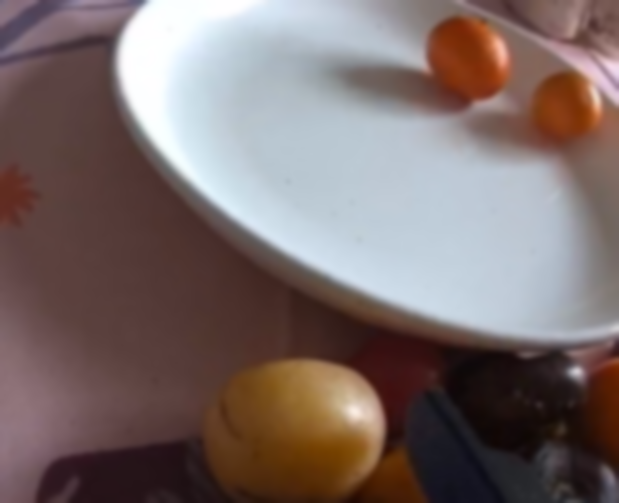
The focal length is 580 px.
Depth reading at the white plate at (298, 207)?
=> ~204 millimeters
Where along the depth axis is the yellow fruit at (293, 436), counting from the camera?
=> ~119 millimeters
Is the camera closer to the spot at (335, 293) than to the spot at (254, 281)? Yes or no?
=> yes
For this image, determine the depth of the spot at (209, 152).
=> ~210 millimeters
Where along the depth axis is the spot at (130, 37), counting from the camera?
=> ~207 millimeters
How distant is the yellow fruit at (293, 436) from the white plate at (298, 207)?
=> ~102 millimeters
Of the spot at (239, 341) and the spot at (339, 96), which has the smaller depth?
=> the spot at (239, 341)
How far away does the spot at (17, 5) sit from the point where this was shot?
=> ~279 millimeters
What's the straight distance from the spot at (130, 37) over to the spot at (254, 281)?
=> ~109 millimeters
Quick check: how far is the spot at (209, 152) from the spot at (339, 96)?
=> ~83 millimeters
